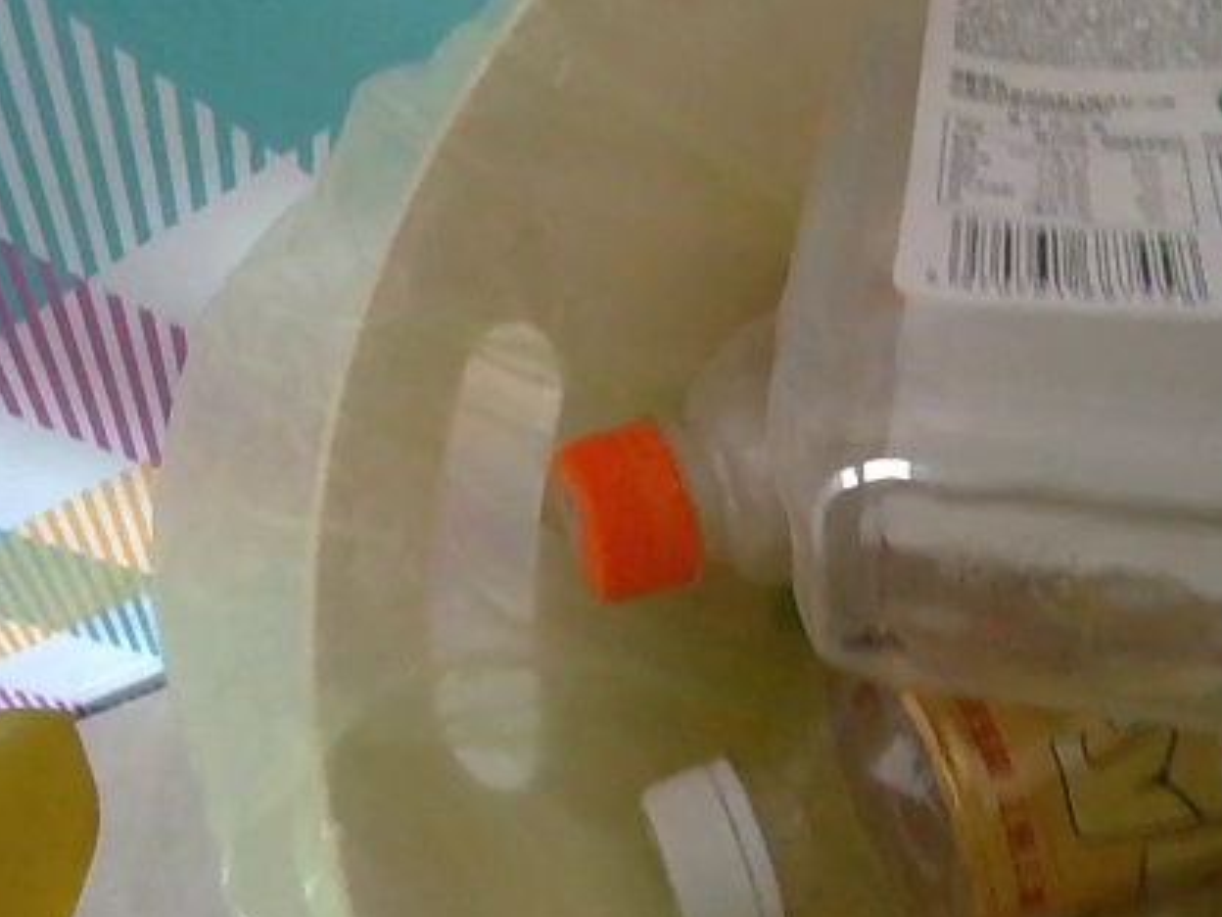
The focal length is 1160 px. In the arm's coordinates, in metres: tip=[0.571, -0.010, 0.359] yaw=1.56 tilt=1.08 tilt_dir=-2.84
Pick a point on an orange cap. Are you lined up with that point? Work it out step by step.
Orange cap: at (633, 509)
Going straight down, the gripper lands at: (1036, 880)
Gap right in the image ≈ -0.048 m
Gap up in the image ≈ 0.057 m
Image right, in the arm's axes = (cos(yaw), sin(yaw)) = (cos(1.56), sin(1.56)) = (0.011, 1.000)
Image up, in the arm's axes = (-sin(yaw), cos(yaw)) = (-1.000, 0.011)
Move = gap right × image right + gap up × image up = -0.048 × (0.011, 1.000) + 0.057 × (-1.000, 0.011) = (-0.058, -0.047) m
Goal = tip + move = (0.571, -0.010) + (-0.058, -0.047) = (0.513, -0.057) m
Distance to move = √((-0.058)² + (-0.047)²) = 0.075 m
Lined up (within 0.02 m)? 0.075 ≥ 0.02, so no
